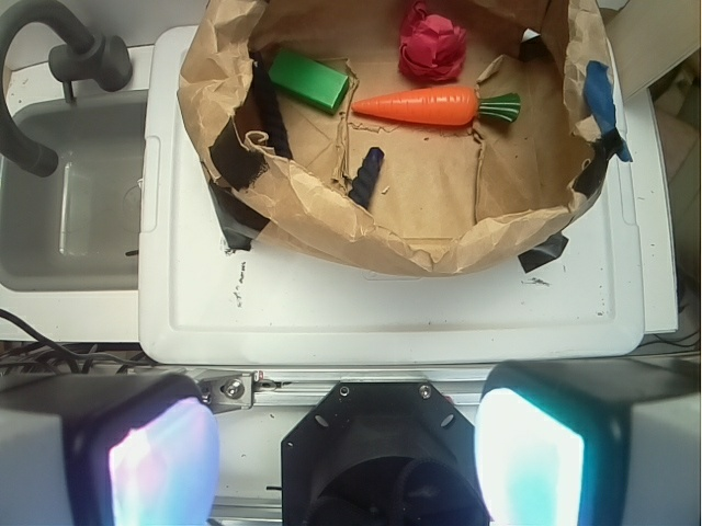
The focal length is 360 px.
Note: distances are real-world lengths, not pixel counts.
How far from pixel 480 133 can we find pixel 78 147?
369mm

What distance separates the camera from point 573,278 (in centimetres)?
27.9

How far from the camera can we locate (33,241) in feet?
1.054

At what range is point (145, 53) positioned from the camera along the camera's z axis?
0.319 metres

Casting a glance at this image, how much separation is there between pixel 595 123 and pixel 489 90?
128 millimetres

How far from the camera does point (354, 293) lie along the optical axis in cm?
28.2

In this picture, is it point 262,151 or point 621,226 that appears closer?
point 262,151

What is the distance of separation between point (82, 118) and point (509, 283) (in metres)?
0.409

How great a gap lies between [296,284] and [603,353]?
25.0 cm

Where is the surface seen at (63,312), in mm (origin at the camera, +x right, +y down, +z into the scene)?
(-236, 39, 301)

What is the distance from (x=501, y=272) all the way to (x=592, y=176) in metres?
0.121

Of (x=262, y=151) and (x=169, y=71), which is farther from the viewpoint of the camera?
(x=169, y=71)

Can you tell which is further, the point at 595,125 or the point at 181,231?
the point at 181,231

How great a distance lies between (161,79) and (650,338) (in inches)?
18.59

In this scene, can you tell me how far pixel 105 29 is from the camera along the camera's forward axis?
30.1 cm

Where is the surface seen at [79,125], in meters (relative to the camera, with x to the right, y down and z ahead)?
(-0.243, -0.137, 0.327)

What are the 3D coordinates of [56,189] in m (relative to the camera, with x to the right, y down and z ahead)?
(-0.270, -0.077, 0.334)

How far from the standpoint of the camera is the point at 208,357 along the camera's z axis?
0.281 m

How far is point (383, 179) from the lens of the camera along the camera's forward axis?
0.936 feet

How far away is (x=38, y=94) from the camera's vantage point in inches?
12.59

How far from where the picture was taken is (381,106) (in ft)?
0.910
